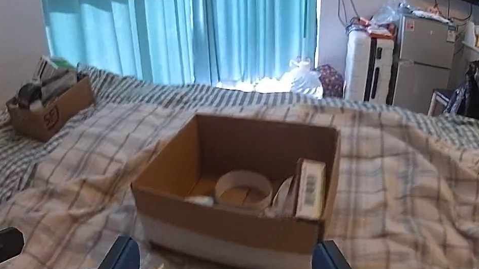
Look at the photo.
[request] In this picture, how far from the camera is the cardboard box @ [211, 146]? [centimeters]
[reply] 50.1 cm
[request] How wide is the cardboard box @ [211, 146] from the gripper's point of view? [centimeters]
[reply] 22.4 cm
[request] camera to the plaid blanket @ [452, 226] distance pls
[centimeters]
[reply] 37.3 cm
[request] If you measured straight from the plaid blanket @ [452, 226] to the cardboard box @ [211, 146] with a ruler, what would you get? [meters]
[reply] 0.400 m
